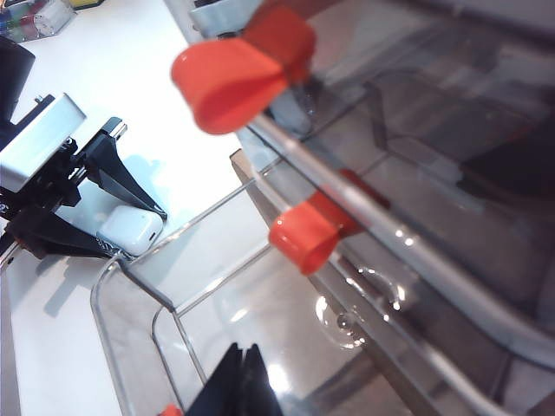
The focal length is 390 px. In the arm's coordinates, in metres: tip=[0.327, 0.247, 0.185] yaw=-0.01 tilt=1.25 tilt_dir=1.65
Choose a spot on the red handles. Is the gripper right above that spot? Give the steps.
Red handles: at (303, 230)
Spot straight below the gripper: below the image
Offset right in the image ≈ 0.018 m
Offset up in the image ≈ 0.025 m
Image right, in the arm's axes = (cos(yaw), sin(yaw)) = (cos(-0.01), sin(-0.01)) = (1.000, -0.010)
Image up, in the arm's axes = (-sin(yaw), cos(yaw)) = (0.010, 1.000)
Move = offset right · image right + offset up · image up = 0.018 · (1.000, -0.010) + 0.025 · (0.010, 1.000) = (0.018, 0.025) m
New position = tip + move = (0.327, 0.247) + (0.018, 0.025) = (0.345, 0.272) m
Length of the move = √(0.018² + 0.025²) = 0.031 m
Lined up (within 0.02 m)? 0.031 ≥ 0.02, so no
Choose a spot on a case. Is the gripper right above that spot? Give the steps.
Case: at (130, 230)
Spot straight below the gripper: below the image
Offset right in the image ≈ -0.168 m
Offset up in the image ≈ 0.167 m
Image right, in the arm's axes = (cos(yaw), sin(yaw)) = (cos(-0.01), sin(-0.01)) = (1.000, -0.010)
Image up, in the arm's axes = (-sin(yaw), cos(yaw)) = (0.010, 1.000)
Move = offset right · image right + offset up · image up = -0.168 · (1.000, -0.010) + 0.167 · (0.010, 1.000) = (-0.166, 0.169) m
New position = tip + move = (0.327, 0.247) + (-0.166, 0.169) = (0.161, 0.416) m
Length of the move = √((-0.166)² + 0.169²) = 0.237 m
Lined up (within 0.02 m)? 0.237 ≥ 0.02, so no
